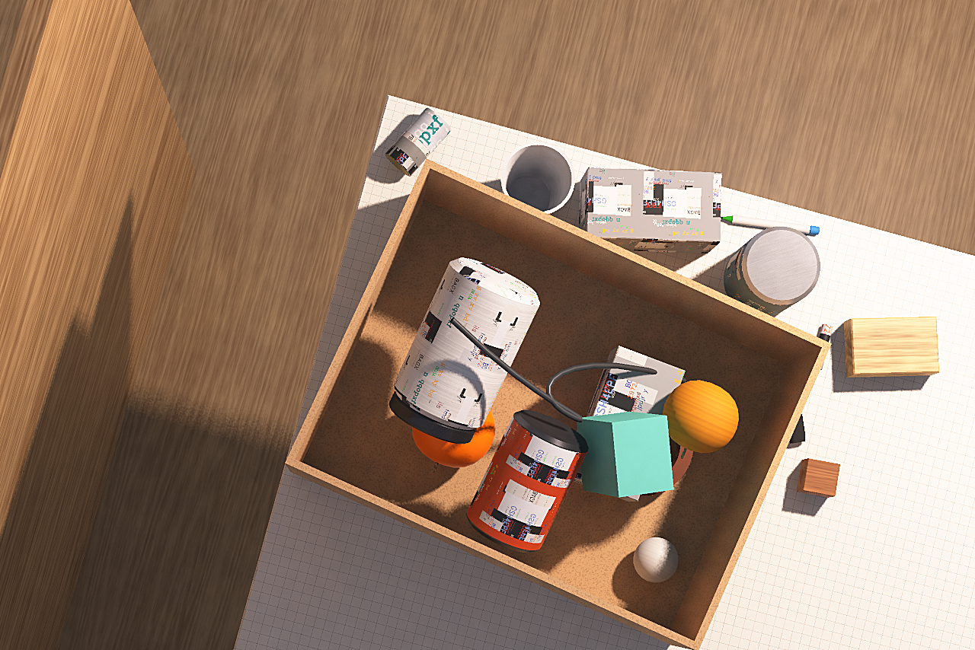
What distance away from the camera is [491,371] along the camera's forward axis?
6.469ft

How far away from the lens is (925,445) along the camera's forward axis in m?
2.162

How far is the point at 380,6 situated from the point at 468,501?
1108 mm

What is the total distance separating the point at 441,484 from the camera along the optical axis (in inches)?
83.69

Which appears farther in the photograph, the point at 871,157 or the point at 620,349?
the point at 871,157

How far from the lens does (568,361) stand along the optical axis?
2.146 metres

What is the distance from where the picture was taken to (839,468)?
2.122m

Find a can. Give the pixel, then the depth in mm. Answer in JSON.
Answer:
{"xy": [773, 270], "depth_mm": 2060}

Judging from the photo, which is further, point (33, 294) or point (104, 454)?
point (104, 454)

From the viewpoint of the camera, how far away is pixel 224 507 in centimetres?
295.5

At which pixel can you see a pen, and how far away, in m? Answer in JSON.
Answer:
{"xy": [771, 224], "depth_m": 2.168}

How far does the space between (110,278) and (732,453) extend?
758 millimetres

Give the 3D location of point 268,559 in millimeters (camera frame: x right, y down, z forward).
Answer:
(-208, 223, 2111)

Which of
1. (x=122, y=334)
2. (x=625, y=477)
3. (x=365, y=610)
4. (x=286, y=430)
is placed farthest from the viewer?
(x=286, y=430)

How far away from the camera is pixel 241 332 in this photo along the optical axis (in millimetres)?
2982

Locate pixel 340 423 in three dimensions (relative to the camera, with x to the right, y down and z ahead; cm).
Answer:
(-14.1, 9.4, 212.6)

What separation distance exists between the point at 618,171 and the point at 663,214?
0.059m

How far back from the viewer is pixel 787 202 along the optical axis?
10.000 ft

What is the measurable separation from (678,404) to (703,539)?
0.193m
